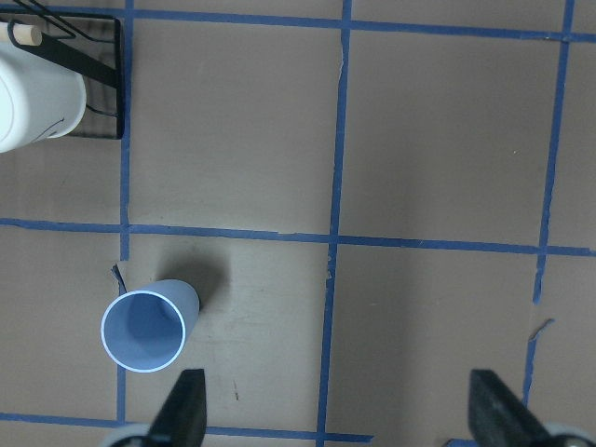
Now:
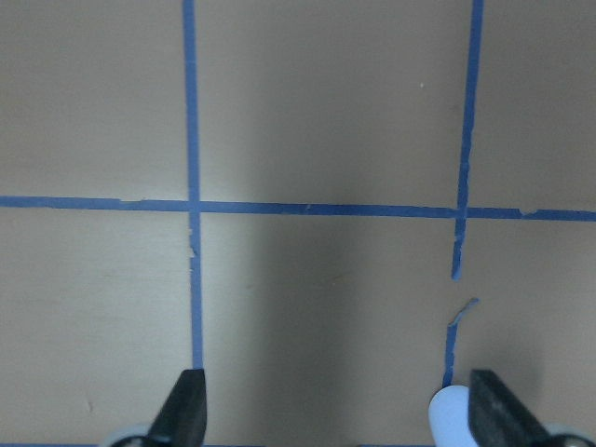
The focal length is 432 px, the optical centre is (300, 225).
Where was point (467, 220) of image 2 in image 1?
[547, 256]
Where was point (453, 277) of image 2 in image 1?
[534, 301]
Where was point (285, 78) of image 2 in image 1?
[409, 144]
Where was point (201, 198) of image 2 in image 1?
[339, 233]
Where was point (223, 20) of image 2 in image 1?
[365, 101]
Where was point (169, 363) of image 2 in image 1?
[304, 362]
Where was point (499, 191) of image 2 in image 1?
[573, 234]
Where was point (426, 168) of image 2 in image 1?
[515, 214]
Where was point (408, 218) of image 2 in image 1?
[500, 253]
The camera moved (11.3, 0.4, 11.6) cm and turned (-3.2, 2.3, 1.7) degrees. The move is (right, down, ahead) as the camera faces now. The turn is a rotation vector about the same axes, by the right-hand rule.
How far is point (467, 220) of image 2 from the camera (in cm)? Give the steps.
In image 1: (547, 256)
Lens distortion: small
Corrected for the turn = (547, 256) rotated by (3.2, -2.3, -1.7) degrees = (524, 225)
Disparity in x = 524 − 467 = 57 px
Pixels from centre = 524 − 300 = 224 px
Depth = (focal length × move right − pixels from centre × move ahead) ÷ disparity = (432 × 11.3 − 224 × 11.6) ÷ 57 = (4881.6 − 2598.4) ÷ 57 = 2283.2 ÷ 57 = 40.1 cm
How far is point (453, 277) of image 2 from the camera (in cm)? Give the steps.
In image 1: (534, 301)
Lens distortion: small
Corrected for the turn = (534, 301) rotated by (3.2, -2.3, -1.7) degrees = (512, 269)
Disparity in x = 512 − 453 = 59 px
Pixels from centre = 512 − 300 = 212 px
Depth = (focal length × move right − pixels from centre × move ahead) ÷ disparity = (432 × 11.3 − 212 × 11.6) ÷ 59 = (4881.6 − 2459.2) ÷ 59 = 2422.4 ÷ 59 = 41.1 cm
